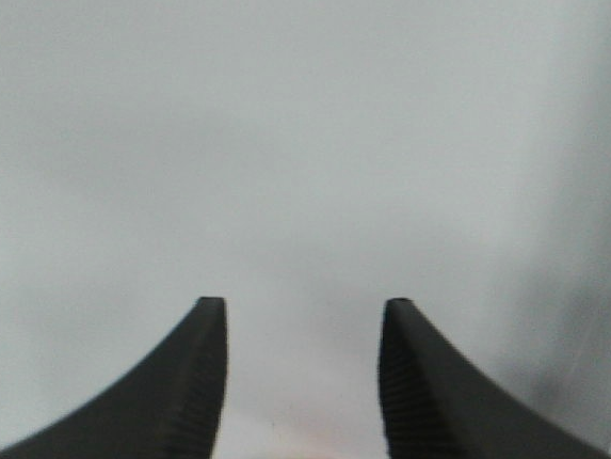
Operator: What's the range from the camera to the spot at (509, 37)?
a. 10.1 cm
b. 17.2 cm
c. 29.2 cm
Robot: b
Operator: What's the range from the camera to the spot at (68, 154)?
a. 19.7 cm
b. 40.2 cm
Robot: a
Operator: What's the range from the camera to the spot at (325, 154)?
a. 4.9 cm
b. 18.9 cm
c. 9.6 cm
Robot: b
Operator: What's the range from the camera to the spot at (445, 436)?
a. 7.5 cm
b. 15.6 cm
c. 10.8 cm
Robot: a
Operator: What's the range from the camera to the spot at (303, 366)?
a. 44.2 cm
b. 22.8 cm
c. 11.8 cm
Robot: b
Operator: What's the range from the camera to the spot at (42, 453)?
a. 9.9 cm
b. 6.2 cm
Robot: b
